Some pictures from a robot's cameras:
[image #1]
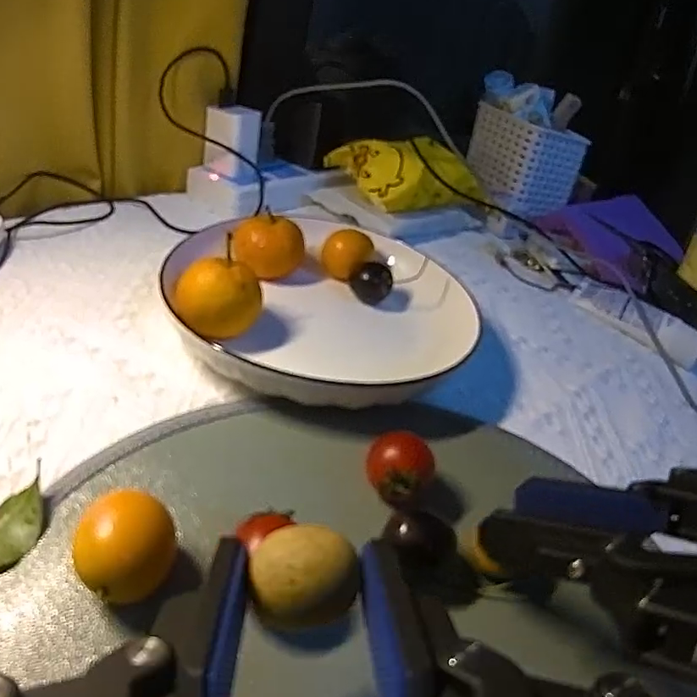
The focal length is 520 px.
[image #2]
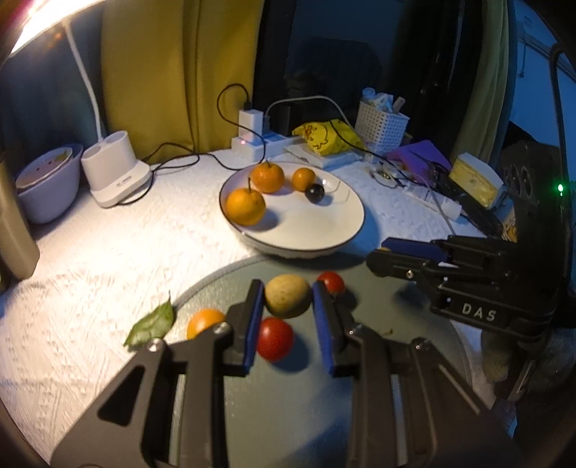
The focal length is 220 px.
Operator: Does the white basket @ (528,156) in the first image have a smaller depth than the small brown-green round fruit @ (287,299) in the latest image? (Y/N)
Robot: N
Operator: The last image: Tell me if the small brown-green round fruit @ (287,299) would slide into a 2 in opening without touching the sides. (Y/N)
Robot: Y
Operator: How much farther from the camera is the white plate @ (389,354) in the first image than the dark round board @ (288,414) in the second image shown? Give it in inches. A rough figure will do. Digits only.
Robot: 6
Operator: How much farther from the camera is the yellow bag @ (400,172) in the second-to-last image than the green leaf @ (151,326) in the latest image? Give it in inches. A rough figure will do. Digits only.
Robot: 9
